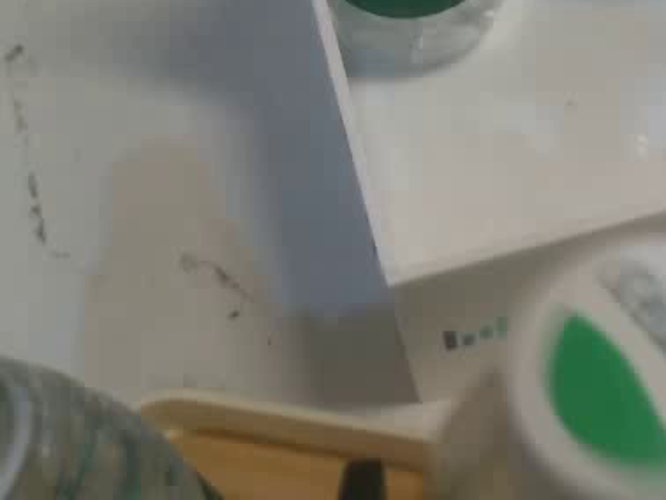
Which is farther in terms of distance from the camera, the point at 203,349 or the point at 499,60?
the point at 499,60

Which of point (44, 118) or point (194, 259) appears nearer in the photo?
point (194, 259)

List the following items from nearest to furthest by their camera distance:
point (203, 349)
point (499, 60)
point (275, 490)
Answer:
point (275, 490) < point (203, 349) < point (499, 60)

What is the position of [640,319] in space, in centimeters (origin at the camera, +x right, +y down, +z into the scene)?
(3.2, 0.7, 10.8)

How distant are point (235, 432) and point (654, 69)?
178 millimetres

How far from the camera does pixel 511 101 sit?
1.146ft

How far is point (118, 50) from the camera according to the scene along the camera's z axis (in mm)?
388

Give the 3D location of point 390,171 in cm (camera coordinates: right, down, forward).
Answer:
(1.8, -2.5, 34.5)

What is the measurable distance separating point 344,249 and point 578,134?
0.08 meters

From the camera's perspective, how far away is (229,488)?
0.30m

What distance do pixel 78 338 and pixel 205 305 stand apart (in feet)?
0.13

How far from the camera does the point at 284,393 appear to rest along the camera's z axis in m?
0.32

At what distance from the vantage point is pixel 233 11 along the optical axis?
15.30 inches

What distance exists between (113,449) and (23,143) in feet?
0.74

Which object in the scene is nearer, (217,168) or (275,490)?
(275,490)

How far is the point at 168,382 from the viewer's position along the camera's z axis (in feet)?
1.07

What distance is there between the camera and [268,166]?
35.5cm

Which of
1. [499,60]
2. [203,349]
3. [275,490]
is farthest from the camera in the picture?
[499,60]

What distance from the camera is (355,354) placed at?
319 millimetres

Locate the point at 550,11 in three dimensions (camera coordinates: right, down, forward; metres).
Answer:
(0.074, -0.081, 0.363)

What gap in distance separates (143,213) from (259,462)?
0.319 feet

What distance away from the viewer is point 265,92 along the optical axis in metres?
0.37

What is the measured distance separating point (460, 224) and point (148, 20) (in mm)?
141
